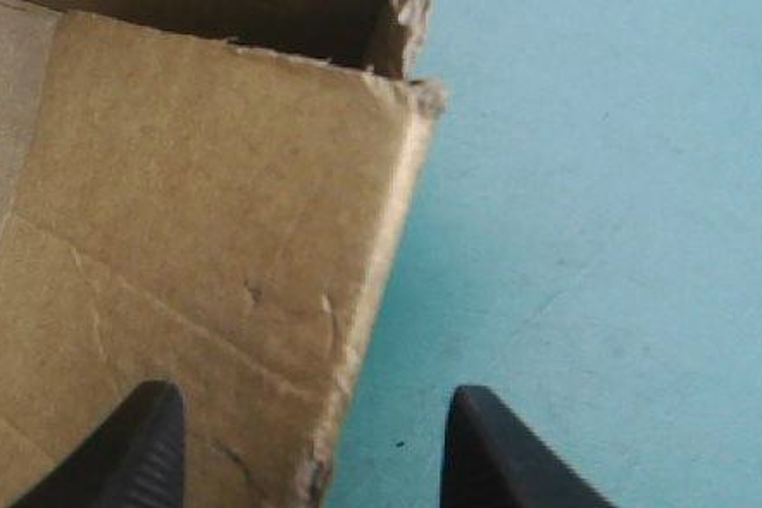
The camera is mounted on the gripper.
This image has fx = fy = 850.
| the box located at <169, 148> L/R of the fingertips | left |
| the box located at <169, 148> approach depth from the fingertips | 45 mm |
